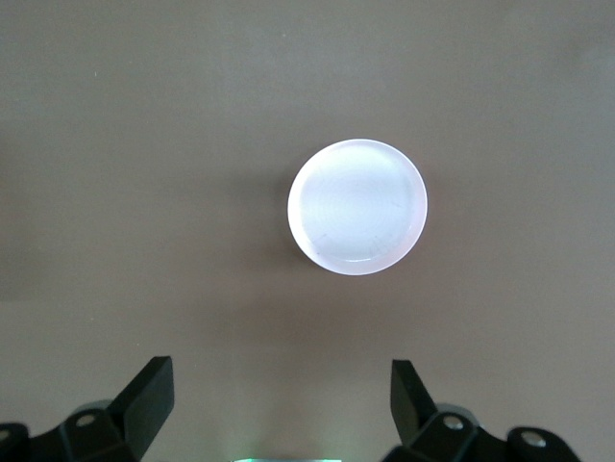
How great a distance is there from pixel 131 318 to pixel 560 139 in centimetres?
65.4

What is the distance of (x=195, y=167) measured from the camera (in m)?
0.49

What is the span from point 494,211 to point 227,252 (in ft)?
1.24

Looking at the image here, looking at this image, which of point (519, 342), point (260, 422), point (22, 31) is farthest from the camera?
point (260, 422)

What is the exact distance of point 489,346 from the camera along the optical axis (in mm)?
572

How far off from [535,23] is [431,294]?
370 millimetres

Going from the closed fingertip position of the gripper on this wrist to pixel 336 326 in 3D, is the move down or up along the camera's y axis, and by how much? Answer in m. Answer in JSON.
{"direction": "down", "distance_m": 0.083}

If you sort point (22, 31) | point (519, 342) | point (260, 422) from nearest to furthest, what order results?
1. point (22, 31)
2. point (519, 342)
3. point (260, 422)

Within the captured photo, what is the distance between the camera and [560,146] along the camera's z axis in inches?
19.16

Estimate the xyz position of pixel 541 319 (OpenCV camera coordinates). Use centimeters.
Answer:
(35.1, 13.1, 55.9)

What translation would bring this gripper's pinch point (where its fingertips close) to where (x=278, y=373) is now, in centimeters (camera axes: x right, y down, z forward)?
(-3.9, 16.3, 42.2)

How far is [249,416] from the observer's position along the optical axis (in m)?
0.61

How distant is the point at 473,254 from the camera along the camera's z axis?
0.53 m

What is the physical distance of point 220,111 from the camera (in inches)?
18.68

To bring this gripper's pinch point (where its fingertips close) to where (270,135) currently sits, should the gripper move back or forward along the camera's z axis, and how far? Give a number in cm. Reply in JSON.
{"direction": "forward", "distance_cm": 31.9}

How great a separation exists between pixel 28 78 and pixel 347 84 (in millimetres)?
401

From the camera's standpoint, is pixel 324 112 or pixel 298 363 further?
pixel 298 363

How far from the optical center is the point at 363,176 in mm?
494

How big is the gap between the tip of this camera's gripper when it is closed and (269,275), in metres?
0.38

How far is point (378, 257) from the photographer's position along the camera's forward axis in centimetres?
52.2

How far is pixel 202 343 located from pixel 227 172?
266 millimetres

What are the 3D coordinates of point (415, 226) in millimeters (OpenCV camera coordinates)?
(143, -8, 503)

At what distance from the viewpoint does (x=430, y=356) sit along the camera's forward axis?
577 mm

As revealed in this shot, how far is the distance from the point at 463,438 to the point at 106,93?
0.53 meters

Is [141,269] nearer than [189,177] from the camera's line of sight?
No

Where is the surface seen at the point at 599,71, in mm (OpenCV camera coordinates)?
(361, -200, 460)

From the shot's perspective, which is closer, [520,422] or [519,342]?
[519,342]
